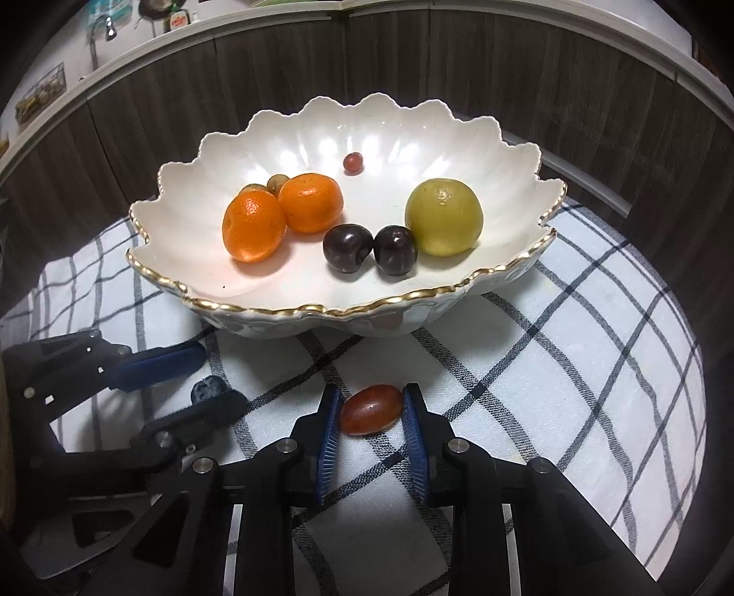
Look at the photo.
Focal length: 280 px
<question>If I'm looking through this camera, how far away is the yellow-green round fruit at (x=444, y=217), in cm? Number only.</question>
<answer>13.9</answer>
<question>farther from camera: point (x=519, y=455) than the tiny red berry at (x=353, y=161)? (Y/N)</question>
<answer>N</answer>
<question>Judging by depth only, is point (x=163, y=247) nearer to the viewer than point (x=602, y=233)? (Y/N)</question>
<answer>Y</answer>
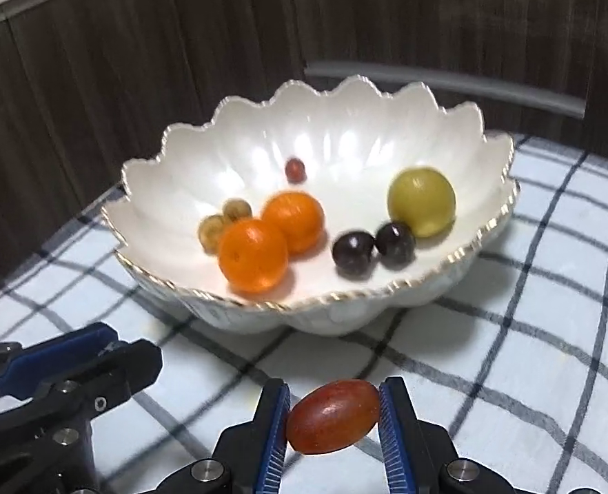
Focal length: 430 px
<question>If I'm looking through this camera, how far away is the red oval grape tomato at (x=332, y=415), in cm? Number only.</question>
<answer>10.6</answer>
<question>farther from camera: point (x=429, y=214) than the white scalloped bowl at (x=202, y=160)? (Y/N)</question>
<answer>N</answer>
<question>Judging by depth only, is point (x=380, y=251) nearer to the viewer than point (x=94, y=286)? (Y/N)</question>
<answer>Y</answer>
